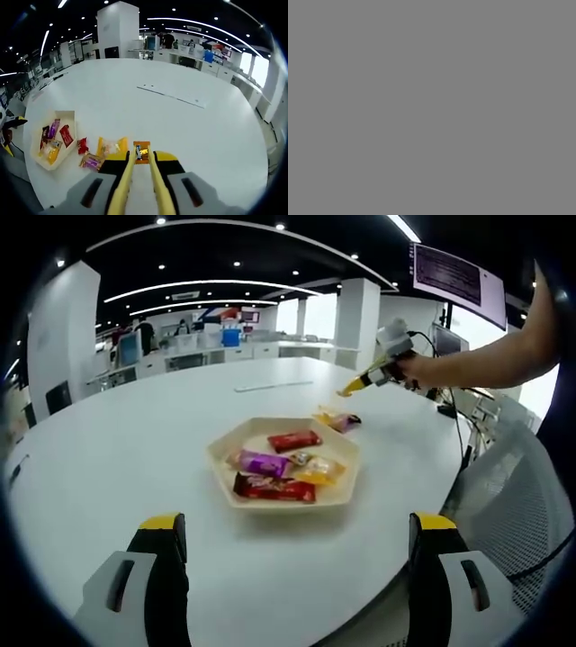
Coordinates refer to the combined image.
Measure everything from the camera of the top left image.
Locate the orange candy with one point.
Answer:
(141, 152)

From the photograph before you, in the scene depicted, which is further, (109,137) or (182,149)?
(109,137)

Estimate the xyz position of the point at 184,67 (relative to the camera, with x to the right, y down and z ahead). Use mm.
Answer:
(374, -376, 722)

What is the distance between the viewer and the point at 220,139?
0.193m

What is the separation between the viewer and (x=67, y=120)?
0.780ft

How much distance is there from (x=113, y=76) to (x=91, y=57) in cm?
640.5

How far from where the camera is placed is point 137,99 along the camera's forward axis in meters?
0.334

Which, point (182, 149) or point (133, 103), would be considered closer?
point (182, 149)

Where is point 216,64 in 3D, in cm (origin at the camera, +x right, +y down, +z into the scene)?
(170.8, -104.4, 147.5)

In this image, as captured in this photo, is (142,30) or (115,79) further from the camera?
(142,30)

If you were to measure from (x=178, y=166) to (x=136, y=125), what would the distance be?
0.602 feet

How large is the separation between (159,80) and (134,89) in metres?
0.155

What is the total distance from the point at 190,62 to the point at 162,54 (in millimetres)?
1152

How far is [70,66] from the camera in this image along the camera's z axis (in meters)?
1.133

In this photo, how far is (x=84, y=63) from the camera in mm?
1109

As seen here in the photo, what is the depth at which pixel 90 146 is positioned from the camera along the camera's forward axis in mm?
190

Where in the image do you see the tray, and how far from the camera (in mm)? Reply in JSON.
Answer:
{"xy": [72, 132], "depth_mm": 207}

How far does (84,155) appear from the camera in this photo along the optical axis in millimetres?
157

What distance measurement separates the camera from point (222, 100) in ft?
1.132
